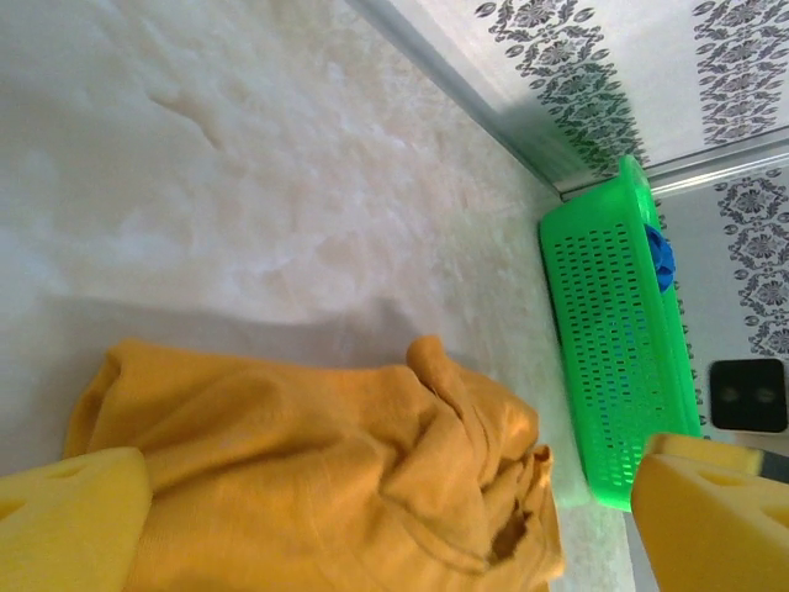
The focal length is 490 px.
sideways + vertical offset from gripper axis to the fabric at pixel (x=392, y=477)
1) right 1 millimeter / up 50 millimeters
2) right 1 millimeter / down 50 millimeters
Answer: 2
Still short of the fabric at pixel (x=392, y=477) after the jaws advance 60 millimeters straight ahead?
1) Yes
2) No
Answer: 2
